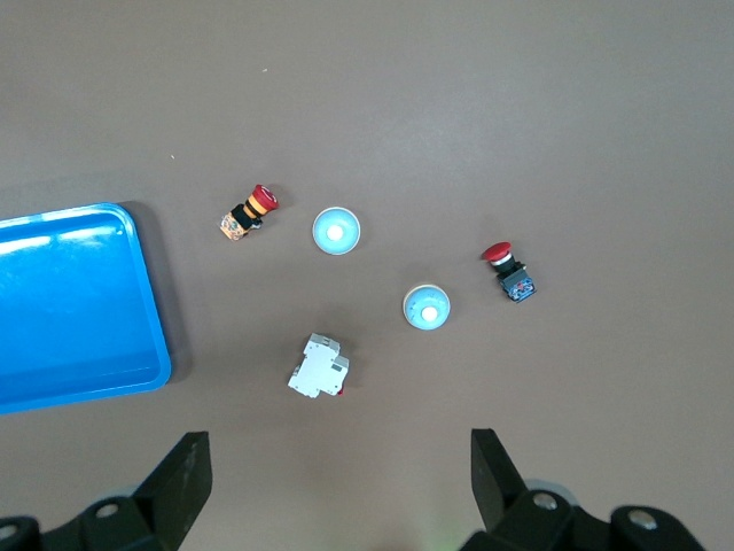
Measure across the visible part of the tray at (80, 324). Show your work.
Actual size ≈ 26.0 cm
Edge pixels: (58, 212), (87, 400)
Apparent size = √((87 − 58)² + (400 − 212)²) = 190 px
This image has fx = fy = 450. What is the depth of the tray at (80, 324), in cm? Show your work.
Distance from the camera = focal length × actual size / apparent size = 450 × 26.0 / 190 = 61.6 cm
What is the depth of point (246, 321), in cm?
62.8
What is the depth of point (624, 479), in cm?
66.6
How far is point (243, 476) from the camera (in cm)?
67.3
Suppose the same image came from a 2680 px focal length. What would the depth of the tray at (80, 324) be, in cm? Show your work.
Distance from the camera = focal length × actual size / apparent size = 2680 × 26.0 / 190 = 366.7 cm
